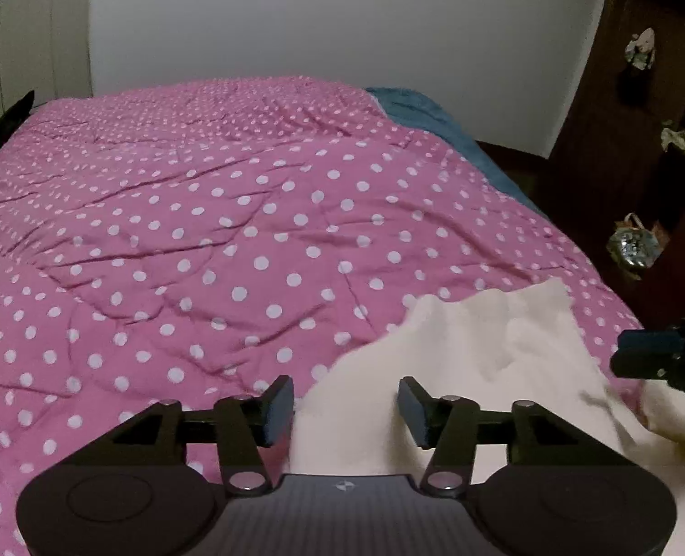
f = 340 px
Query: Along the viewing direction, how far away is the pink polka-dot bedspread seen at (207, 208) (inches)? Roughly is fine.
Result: 9 inches
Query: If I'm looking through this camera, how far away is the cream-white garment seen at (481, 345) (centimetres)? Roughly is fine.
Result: 22 centimetres
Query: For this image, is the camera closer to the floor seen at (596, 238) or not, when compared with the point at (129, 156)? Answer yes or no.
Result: no
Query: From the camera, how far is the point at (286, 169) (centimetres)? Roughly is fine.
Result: 26 centimetres
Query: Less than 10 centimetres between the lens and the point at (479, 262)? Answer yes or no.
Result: no
